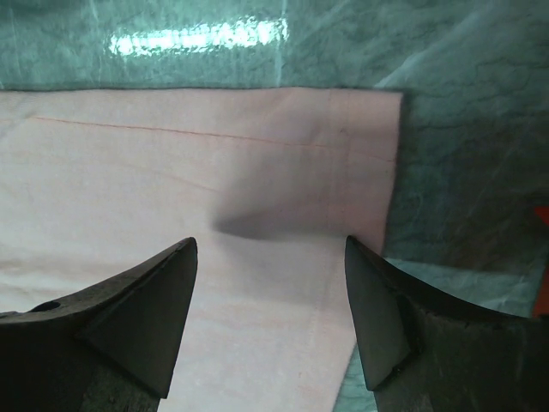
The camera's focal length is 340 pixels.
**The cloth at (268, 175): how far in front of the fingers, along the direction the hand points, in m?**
0.021 m in the pointing direction.

